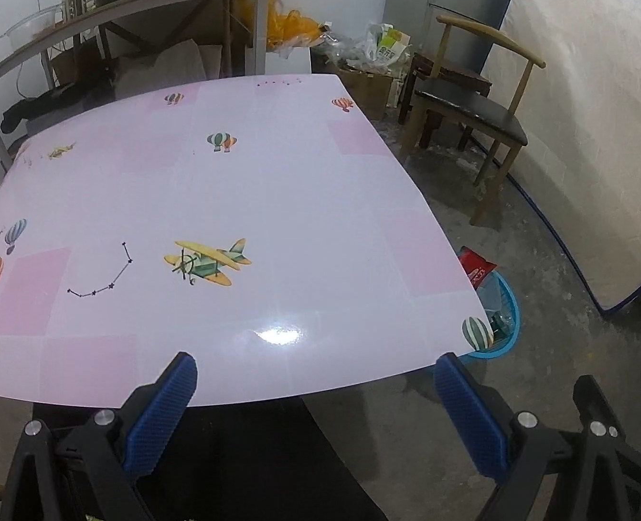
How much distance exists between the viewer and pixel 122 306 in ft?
0.599

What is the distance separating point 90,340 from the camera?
0.528 feet

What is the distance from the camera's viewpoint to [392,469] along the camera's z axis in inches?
19.69

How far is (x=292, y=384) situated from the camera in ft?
0.554

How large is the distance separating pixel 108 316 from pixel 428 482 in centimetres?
67.3

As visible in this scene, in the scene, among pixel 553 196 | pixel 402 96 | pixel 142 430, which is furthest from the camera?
pixel 402 96

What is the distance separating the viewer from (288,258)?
0.749ft

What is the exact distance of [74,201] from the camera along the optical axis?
0.246 meters

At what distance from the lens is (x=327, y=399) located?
587 millimetres

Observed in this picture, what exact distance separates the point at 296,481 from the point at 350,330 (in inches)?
4.65

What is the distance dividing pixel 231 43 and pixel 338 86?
1.167 metres

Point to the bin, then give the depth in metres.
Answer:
(506,322), 0.492 metres

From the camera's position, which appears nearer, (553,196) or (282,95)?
(282,95)

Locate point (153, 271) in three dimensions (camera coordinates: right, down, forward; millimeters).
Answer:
(-131, 7, 205)

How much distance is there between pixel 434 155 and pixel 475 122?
0.536m

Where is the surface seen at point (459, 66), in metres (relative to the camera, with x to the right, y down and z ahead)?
(0.682, -0.959, 1.094)

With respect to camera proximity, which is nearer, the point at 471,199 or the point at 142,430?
the point at 142,430

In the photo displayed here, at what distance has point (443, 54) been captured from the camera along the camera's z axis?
2.749 feet

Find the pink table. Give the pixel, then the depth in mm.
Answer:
(216,203), 259 mm

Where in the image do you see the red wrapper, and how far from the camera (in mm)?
[477,268], 467 mm
